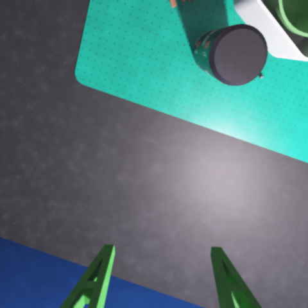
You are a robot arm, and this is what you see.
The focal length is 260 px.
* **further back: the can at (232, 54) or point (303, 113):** point (303, 113)
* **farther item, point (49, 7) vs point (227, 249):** point (227, 249)
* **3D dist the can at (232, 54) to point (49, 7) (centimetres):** 25
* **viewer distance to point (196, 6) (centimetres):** 33
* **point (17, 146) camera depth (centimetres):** 42
